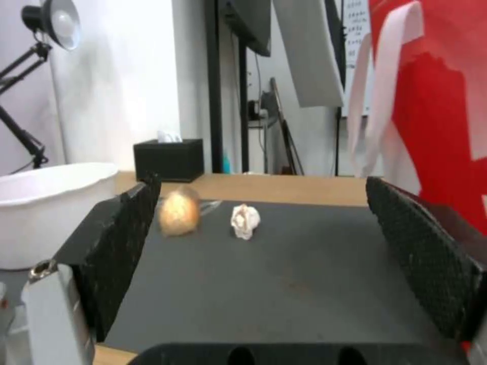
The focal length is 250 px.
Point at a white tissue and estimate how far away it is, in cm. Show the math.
Location: (246, 218)
Endpoints: (231, 217), (256, 226)
Apparent span = √((256 - 231)² + (226 - 217)²) = 27 px
Real span ≈ 5.1 cm
Distance = focal length × real span / apparent span = 250 × 5.1 / 27 = 47.2 cm
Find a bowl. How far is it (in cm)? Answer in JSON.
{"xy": [44, 202], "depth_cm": 36.3}
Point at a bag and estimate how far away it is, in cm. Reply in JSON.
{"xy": [426, 127], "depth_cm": 21.1}
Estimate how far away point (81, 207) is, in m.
0.402
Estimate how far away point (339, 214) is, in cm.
52.6
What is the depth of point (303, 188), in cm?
68.8
